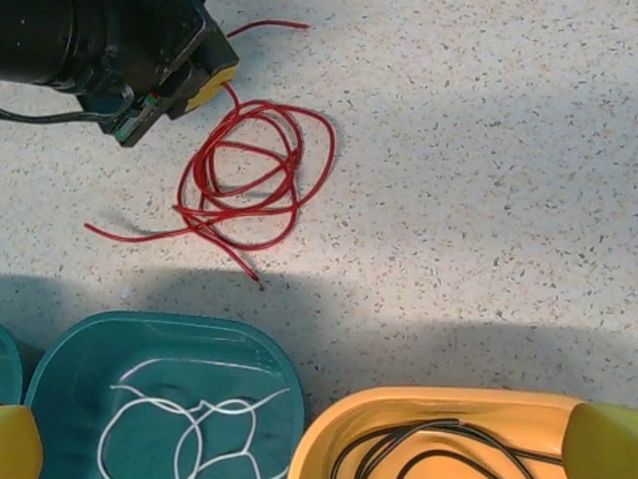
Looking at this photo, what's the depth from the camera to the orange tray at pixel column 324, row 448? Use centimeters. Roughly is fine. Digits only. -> 26
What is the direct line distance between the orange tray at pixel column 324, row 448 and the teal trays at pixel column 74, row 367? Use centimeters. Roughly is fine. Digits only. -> 16
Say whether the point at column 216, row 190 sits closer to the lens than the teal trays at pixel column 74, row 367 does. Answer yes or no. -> No.
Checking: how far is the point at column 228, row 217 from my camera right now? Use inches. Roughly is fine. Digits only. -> 15
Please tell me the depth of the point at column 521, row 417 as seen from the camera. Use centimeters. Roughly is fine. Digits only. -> 26
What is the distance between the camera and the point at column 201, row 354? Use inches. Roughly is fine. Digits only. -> 13
